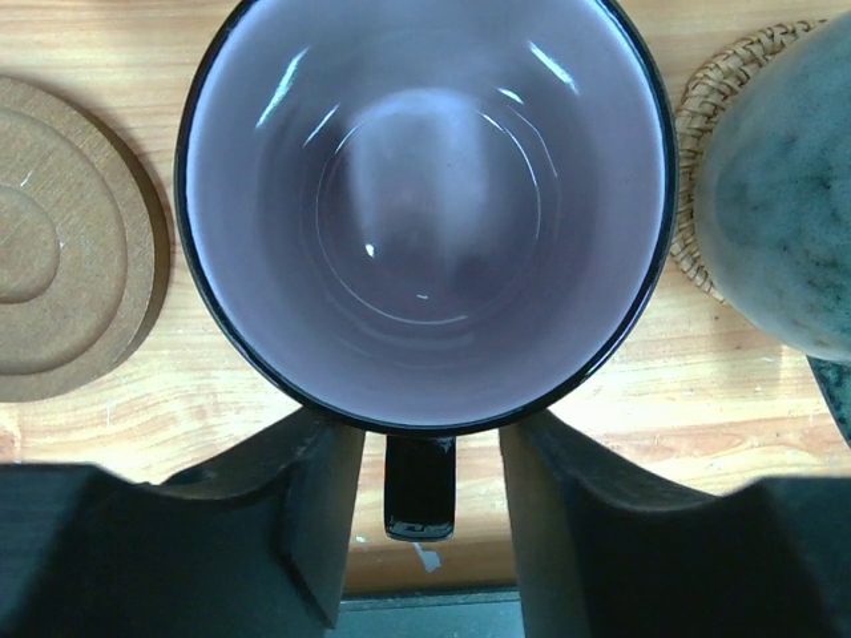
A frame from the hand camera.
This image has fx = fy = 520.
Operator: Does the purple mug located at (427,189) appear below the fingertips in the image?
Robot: no
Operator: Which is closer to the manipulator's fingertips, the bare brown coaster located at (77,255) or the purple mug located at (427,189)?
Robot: purple mug
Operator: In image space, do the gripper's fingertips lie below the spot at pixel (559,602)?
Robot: no
